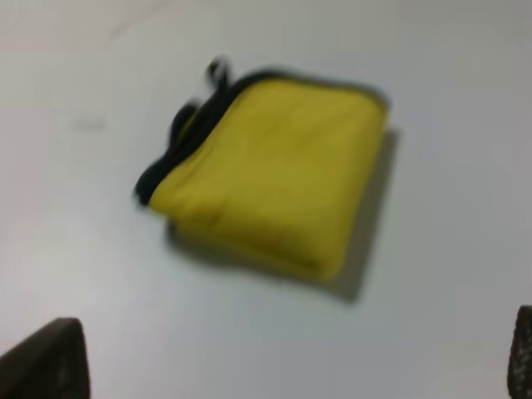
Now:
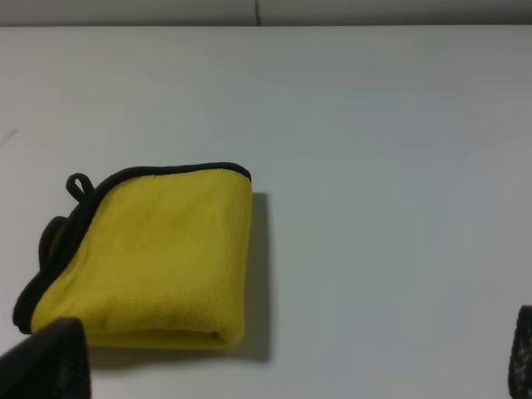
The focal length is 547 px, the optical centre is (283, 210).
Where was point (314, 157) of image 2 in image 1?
[462, 105]
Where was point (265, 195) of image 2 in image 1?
[398, 134]
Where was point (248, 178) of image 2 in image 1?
[387, 112]
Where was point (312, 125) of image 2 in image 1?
[470, 69]
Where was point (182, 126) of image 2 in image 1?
[331, 36]
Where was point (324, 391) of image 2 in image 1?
[404, 348]
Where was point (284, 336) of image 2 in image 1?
[378, 282]
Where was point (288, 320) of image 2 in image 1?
[387, 268]
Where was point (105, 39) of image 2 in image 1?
out of view
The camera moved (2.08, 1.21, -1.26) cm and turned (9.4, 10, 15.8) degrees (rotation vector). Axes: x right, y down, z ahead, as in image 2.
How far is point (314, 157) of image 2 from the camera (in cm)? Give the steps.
In image 1: (462, 105)
Lens distortion: small
Without the rotation = (462, 105) rotated by (-9.4, -10, -15.8) degrees = (338, 168)
Disparity in x = 338 - 314 = 24 px
Pixels from centre = 338 - 283 = 55 px
Depth = (focal length × move right - pixels from centre × move ahead) / disparity = (547 × 2.08 - 55 × (-1.26)) / 24 = (1137.76 - (-69.3)) / 24 = 1207.06 / 24 = 50.3 cm
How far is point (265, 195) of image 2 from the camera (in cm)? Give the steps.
In image 1: (398, 134)
Lens distortion: small
Without the rotation = (398, 134) rotated by (-9.4, -10, -15.8) degrees = (289, 209)
Disparity in x = 289 - 265 = 24 px
Pixels from centre = 289 - 283 = 6 px
Depth = (focal length × move right - pixels from centre × move ahead) / disparity = (547 × 2.08 - 6 × (-1.26)) / 24 = (1137.76 - (-7.56)) / 24 = 1145.32 / 24 = 47.7 cm
